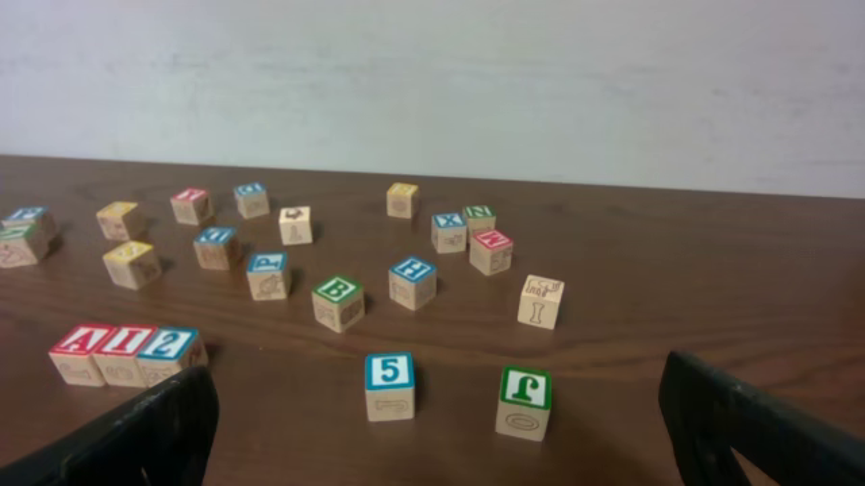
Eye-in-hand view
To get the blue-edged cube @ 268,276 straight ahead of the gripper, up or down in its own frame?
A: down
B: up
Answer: A
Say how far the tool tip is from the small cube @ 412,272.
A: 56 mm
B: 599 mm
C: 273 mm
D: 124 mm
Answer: C
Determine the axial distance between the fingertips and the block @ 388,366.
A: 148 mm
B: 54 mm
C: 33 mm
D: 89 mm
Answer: A
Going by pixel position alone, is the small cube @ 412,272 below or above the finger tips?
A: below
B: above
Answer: B
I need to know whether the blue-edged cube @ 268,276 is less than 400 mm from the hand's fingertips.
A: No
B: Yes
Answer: B
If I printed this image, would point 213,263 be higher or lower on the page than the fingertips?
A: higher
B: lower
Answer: A
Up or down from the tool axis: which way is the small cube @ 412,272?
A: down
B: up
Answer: A
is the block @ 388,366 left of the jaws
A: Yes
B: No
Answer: A
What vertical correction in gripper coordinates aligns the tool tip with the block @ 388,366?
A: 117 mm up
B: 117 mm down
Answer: B
